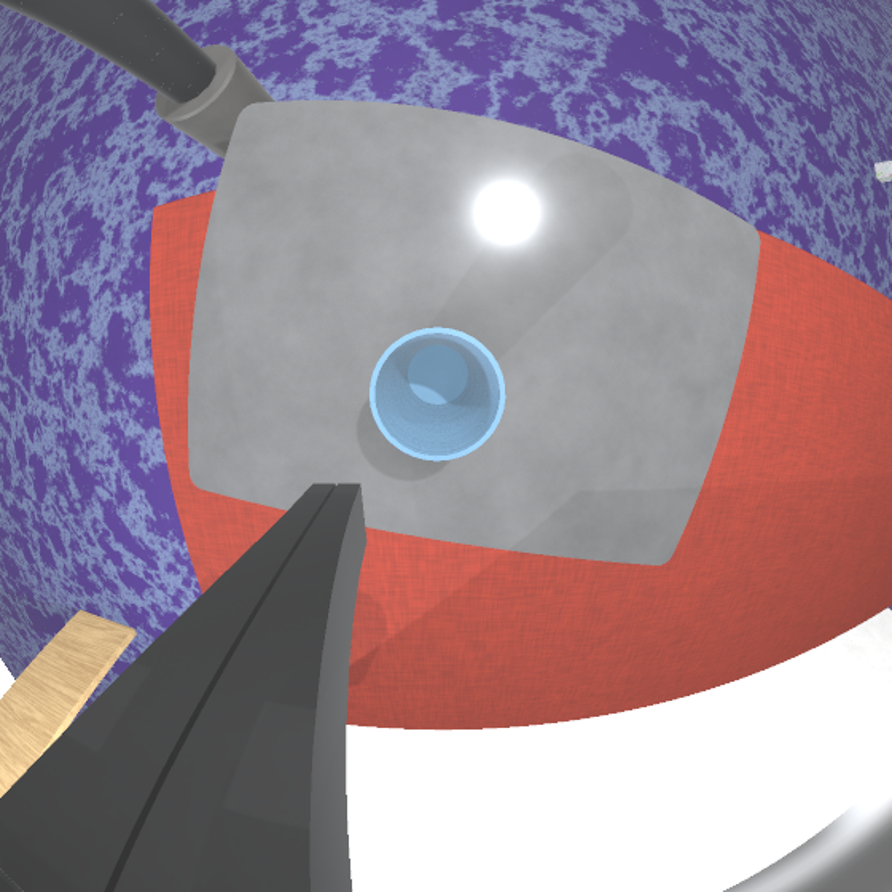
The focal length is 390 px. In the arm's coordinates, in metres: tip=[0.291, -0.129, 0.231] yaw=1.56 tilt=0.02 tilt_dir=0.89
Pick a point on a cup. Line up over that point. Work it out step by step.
Cup: pixel (437, 394)
Spot straight below the gripper: (396, 401)
Offset right in the image ≈ 0.026 m
Offset up in the image ≈ -0.004 m
Image right, in the arm's axes = (cos(yaw), sin(yaw)) = (cos(1.56), sin(1.56)) = (0.011, 1.000)
Image up, in the arm's axes = (-sin(yaw), cos(yaw)) = (-1.000, 0.011)
Move = offset right · image right + offset up · image up = 0.026 · (0.011, 1.000) + (-0.004) · (-1.000, 0.011) = (0.004, 0.026) m
Goal = tip + move = (0.291, -0.129) + (0.004, 0.026) = (0.295, -0.103) m
Distance to move = √(0.004² + 0.026²) = 0.026 m
Lined up already (within 0.02 m)? 0.026 ≥ 0.02, so no
